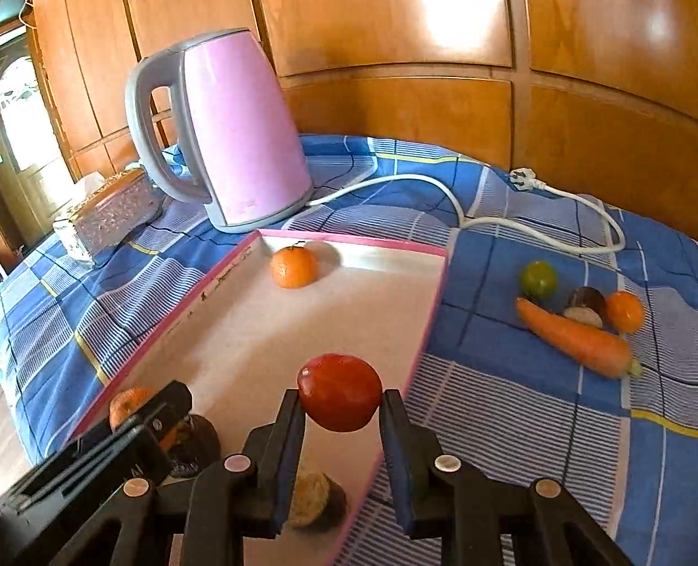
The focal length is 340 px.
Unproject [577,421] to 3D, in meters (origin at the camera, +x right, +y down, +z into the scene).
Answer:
(0.147, 0.085, 0.167)

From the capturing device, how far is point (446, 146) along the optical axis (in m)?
0.447

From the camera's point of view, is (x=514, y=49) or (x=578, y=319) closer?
(x=578, y=319)

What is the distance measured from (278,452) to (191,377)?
17.7 cm

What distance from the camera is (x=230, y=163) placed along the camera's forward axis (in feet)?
1.125

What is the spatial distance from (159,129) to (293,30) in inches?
18.48

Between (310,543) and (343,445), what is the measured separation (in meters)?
0.061

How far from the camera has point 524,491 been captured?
65 millimetres

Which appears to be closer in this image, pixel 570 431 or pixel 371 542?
pixel 371 542

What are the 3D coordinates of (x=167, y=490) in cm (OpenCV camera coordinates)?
(-4.5, 5.1, 6.4)

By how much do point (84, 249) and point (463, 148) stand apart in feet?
1.916

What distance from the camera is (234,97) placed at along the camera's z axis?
30.7 cm

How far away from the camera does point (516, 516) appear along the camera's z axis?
2.28 inches

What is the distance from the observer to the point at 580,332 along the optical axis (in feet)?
0.644

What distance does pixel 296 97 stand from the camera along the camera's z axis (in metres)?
0.503

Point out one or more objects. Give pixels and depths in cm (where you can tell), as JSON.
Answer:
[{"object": "pink kettle", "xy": [233, 134], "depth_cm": 32.7}, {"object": "green fruit", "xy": [540, 279], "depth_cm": 24.1}, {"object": "white cord", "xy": [500, 221]}, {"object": "red tomato", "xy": [341, 392], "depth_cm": 10.8}, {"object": "dark fruit", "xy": [587, 305], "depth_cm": 20.4}, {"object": "carrot", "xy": [578, 337], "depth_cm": 19.6}]

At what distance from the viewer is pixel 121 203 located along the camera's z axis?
0.447 metres

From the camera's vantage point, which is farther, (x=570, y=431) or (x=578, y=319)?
(x=578, y=319)
